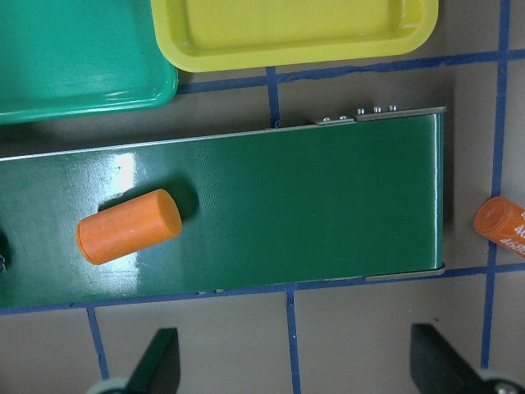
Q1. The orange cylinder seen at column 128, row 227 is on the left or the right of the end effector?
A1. Left!

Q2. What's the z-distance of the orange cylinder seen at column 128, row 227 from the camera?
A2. It's 13.5 in away.

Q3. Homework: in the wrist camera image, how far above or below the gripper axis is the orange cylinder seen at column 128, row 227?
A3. 0.4 in up in the tool frame.

